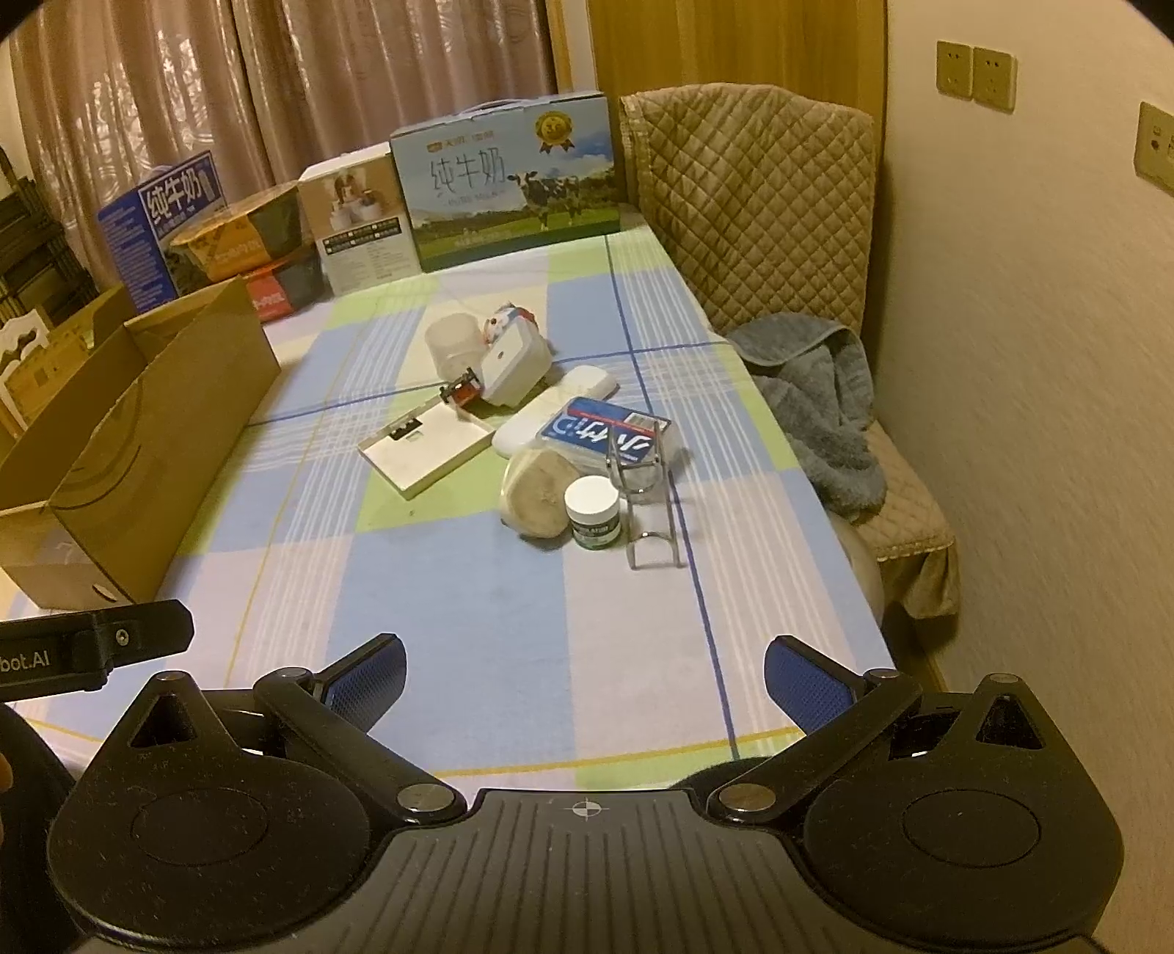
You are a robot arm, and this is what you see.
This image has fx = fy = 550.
Input: When packing a bag, which of the cardboard box at (x=523, y=173) or the white jar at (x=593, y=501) is the bulkier item to fit in?
[A] the cardboard box
[B] the white jar
Output: [A] the cardboard box
Input: Someone mistakenly called the smaller of these two the bigger one. Which did they call bigger, the white jar or the cardboard box at (x=523, y=173)?
[A] the cardboard box
[B] the white jar
Output: [B] the white jar
